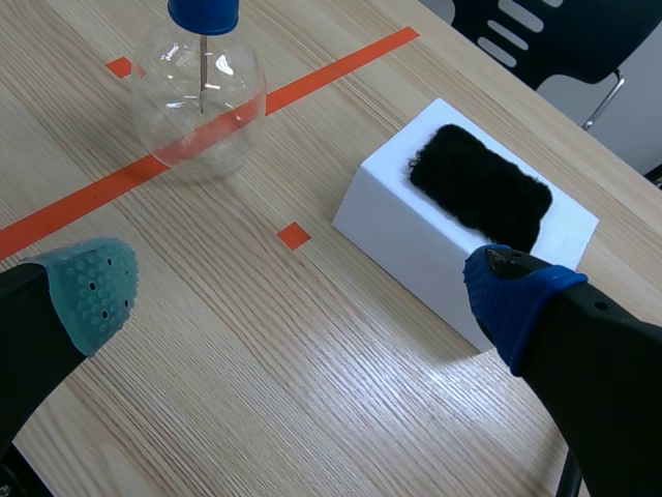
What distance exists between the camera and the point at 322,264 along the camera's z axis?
0.311m

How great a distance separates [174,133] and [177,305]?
0.115 metres

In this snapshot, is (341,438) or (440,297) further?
(440,297)

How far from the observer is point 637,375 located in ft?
0.205

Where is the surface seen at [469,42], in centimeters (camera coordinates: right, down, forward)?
(17.1, -26.5, 52.2)

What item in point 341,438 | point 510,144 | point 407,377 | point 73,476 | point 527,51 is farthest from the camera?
point 527,51

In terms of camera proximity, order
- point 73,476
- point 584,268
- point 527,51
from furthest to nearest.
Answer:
point 527,51 → point 584,268 → point 73,476

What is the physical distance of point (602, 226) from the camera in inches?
16.50

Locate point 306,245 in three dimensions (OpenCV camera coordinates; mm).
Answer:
(-24, 0, 315)

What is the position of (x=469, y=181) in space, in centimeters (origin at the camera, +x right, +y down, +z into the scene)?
(8.8, -4.3, 27.1)

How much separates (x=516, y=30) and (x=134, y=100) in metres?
0.892

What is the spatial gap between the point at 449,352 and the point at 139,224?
24.6 cm

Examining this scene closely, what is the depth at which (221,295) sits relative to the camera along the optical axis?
0.279 metres

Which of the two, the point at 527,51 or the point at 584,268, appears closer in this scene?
the point at 584,268

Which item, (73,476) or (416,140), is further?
(416,140)

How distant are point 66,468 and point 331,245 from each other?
0.698ft

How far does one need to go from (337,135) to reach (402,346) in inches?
7.94

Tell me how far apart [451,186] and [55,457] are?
0.909ft

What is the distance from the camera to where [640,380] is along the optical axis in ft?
0.203

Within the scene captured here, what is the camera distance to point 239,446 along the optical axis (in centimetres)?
23.8

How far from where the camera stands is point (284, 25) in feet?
1.438

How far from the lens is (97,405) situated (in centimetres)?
22.9

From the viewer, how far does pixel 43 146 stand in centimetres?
29.6
